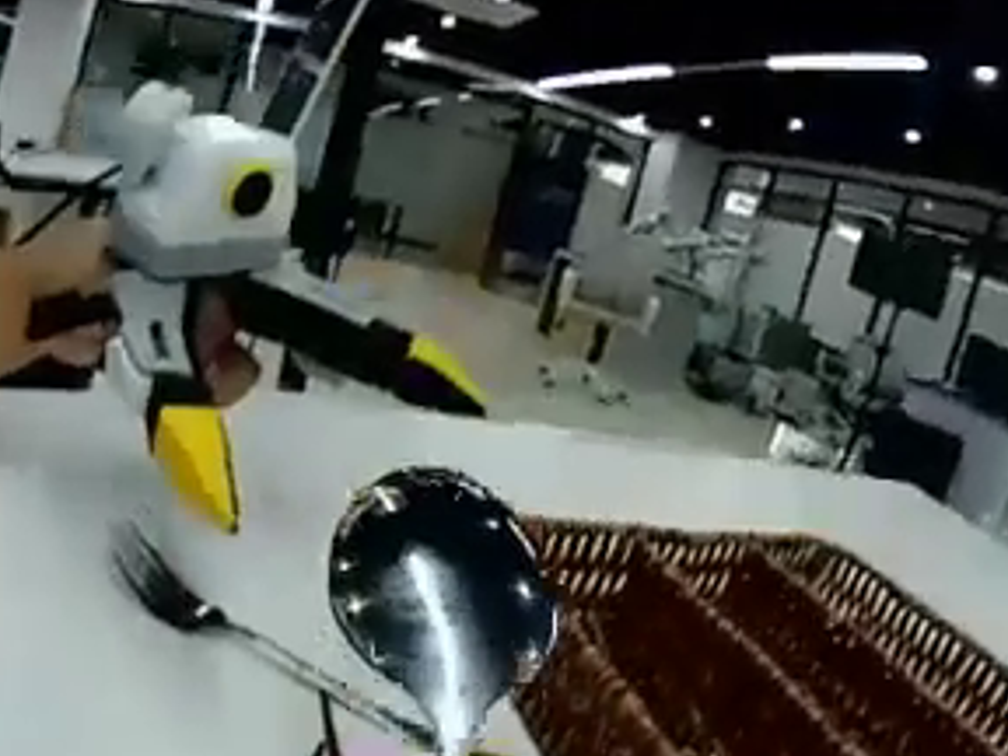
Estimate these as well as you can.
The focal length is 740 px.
Give me the width of the steel spoon, please. [cm] A rough figure will do. Digits only. -> 4
depth from camera for the fork
[cm] A rough figure will do. Digits only. -> 29
How far are the steel spoon at pixel (439, 582) and the fork at pixel (246, 635) from each other in cm? A rough figure will do. Digits only. -> 18
